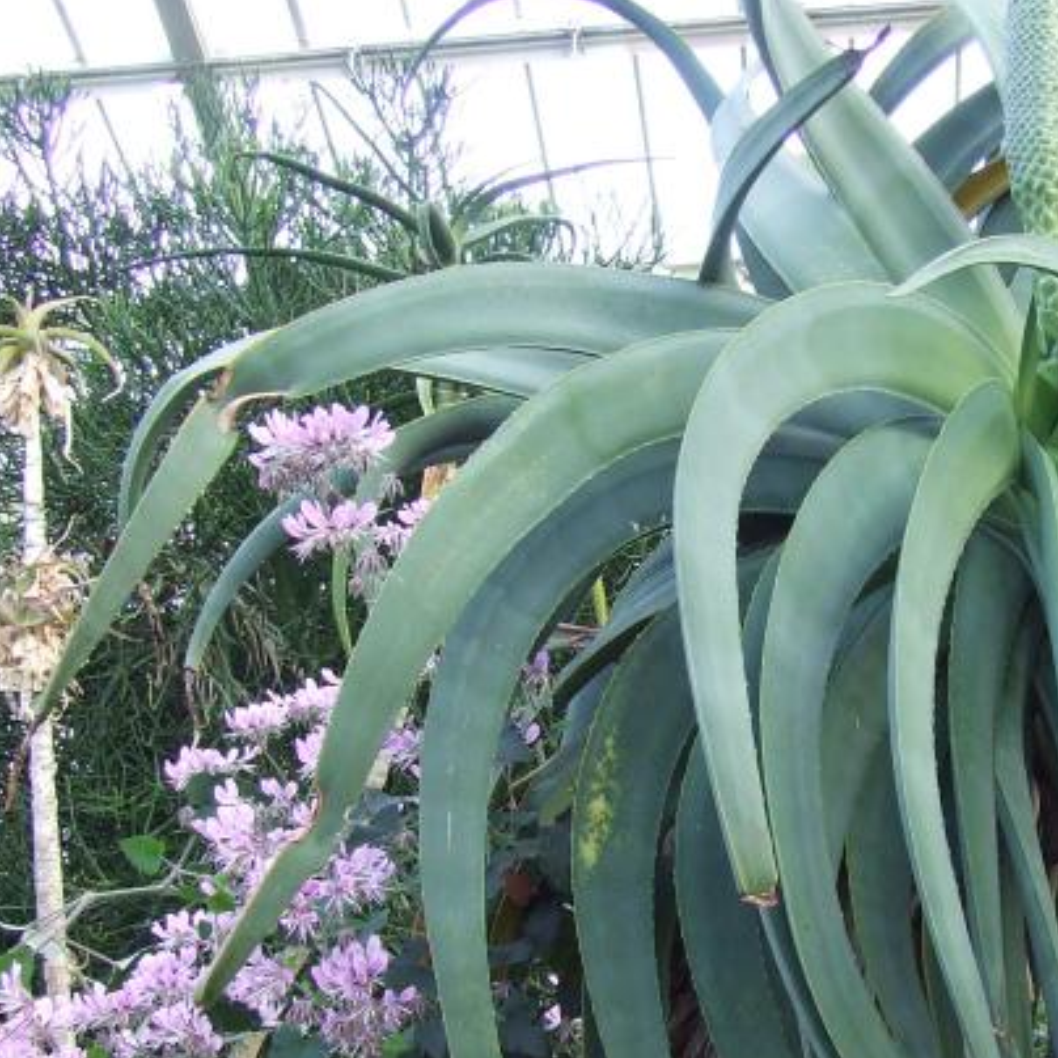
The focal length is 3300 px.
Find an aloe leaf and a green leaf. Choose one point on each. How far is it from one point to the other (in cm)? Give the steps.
Aloe leaf: pixel (915, 745), depth ≈ 198.3 cm
Green leaf: pixel (721, 467), depth ≈ 196.0 cm
Gap in the image plane ≈ 20.2 cm
Depth gap = 198.3 - 196.0 = 2.3 cm
Distance = √(gap in the image plane² + depth gap²) = √(20.2² + 2.3²) = 20.3 cm
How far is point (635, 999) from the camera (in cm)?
213.6
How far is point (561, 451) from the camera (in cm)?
204.6
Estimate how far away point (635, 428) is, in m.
2.09
